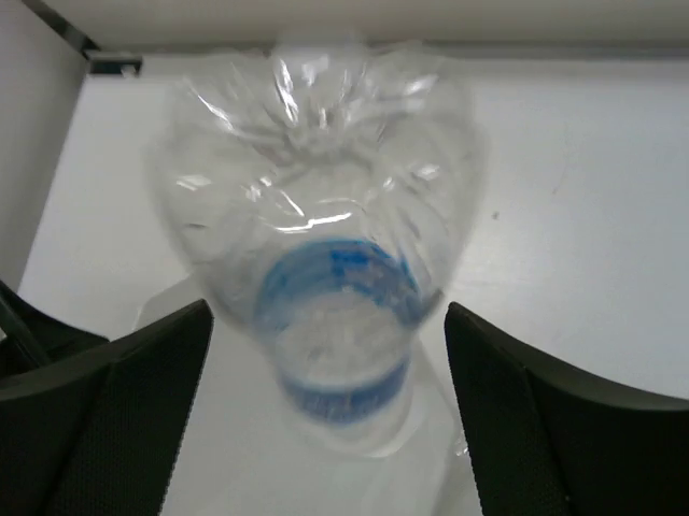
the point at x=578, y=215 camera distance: 19.4 inches
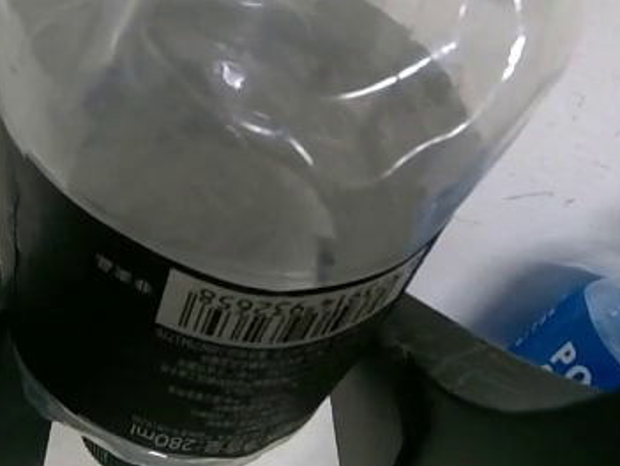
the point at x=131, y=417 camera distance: 3.7 inches
